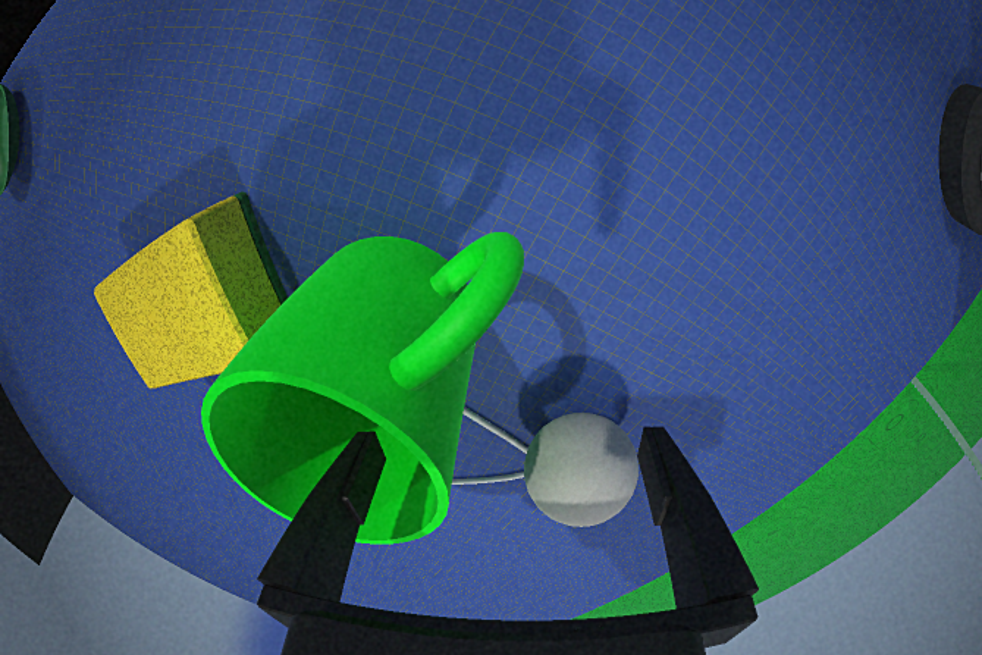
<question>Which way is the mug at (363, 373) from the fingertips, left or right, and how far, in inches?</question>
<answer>left: 1.2 in</answer>
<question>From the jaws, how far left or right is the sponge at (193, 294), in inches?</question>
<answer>left: 4.9 in</answer>
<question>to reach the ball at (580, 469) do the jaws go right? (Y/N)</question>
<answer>Y</answer>
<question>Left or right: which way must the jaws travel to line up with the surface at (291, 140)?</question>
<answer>left</answer>
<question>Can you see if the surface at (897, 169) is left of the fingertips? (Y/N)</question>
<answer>N</answer>
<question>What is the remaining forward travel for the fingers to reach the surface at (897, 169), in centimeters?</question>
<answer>6.6 cm</answer>
